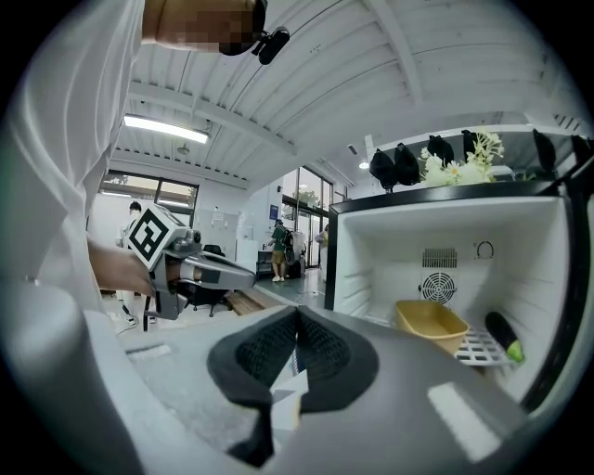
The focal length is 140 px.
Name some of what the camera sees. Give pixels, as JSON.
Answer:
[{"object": "dark bottle", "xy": [503, 336]}]

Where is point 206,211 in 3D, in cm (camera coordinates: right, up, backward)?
(-204.0, 58.4, -278.9)

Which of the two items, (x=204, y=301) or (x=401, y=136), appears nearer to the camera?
(x=204, y=301)

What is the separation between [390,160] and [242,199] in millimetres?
3360

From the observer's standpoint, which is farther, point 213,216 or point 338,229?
point 213,216

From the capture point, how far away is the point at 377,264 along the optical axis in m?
0.368

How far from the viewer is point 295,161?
2.333m

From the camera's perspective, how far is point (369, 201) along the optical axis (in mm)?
208

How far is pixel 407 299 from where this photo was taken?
297 mm

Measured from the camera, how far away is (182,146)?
147.4 centimetres

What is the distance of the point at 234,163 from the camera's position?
2.604 m

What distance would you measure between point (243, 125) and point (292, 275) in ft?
13.003

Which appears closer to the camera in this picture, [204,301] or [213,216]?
[204,301]

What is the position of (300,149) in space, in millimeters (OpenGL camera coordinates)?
(46, 1490, -2159)

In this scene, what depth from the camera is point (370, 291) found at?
351 millimetres

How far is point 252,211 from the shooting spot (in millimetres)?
3574

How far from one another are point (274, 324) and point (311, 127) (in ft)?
7.684

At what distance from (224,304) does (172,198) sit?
2.510 metres
